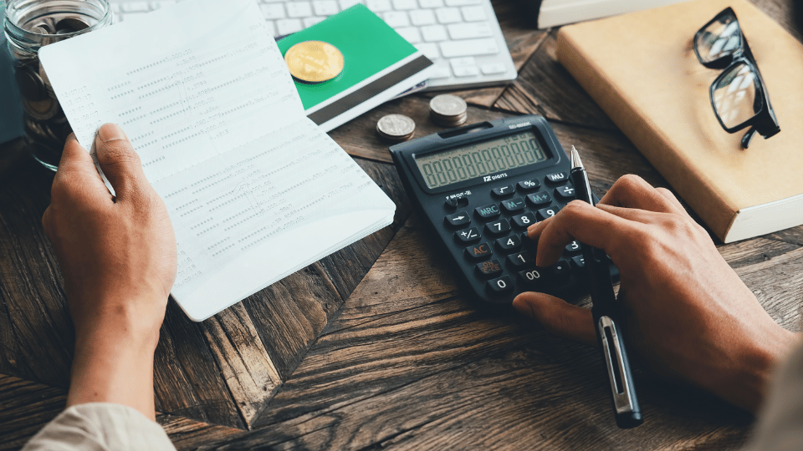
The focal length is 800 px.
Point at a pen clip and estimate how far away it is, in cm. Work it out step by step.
Pixel: (616, 366)
Edge pixels: (605, 316), (626, 412)
Size in pixels = sqrt((626 - 605)^2 + (412 - 316)^2) = 98 px
True size ≈ 4.4 cm
Distance from the camera = focal length * true size / size in pixels = 800 * 4.4 / 98 = 35.9 cm
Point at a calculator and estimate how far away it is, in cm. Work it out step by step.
Pixel: (493, 202)
Edge pixels: (447, 130), (554, 294)
Size in pixels = sqrt((554 - 447)^2 + (294 - 130)^2) = 196 px
True size ≈ 10.9 cm
Distance from the camera = focal length * true size / size in pixels = 800 * 10.9 / 196 = 44.5 cm
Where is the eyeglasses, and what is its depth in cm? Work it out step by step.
Pixel: (734, 79)
Edge pixels: (713, 19), (764, 138)
Size in pixels = sqrt((764 - 713)^2 + (138 - 19)^2) = 129 px
True size ≈ 8.3 cm
Distance from the camera = focal length * true size / size in pixels = 800 * 8.3 / 129 = 51.5 cm
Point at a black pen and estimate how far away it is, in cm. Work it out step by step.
Pixel: (606, 316)
Edge pixels: (571, 146), (629, 427)
Size in pixels = sqrt((629 - 571)^2 + (427 - 146)^2) = 287 px
True size ≈ 13.3 cm
Distance from the camera = focal length * true size / size in pixels = 800 * 13.3 / 287 = 37.1 cm
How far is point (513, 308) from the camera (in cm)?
40.6
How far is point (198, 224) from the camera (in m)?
0.41
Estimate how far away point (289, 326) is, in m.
0.40
